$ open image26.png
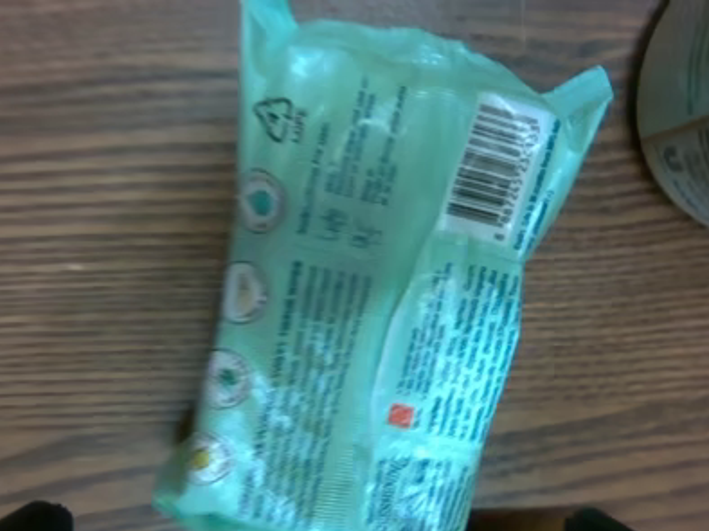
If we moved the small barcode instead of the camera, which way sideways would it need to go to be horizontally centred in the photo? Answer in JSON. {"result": "left"}
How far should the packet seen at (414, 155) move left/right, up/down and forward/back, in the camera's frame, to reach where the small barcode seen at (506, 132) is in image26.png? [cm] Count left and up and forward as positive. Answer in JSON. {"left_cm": -2.0, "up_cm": 0.5, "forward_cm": 0.1}
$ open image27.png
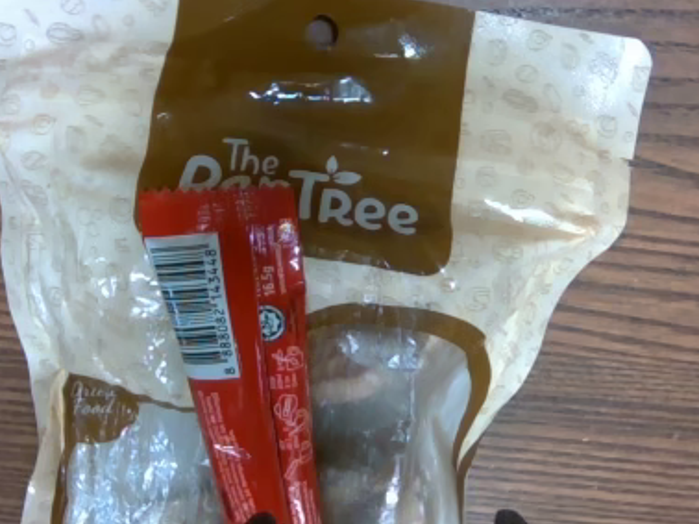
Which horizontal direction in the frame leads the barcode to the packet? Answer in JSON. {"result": "right"}
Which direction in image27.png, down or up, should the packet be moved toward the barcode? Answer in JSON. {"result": "down"}
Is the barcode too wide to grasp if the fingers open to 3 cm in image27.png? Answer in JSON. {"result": false}
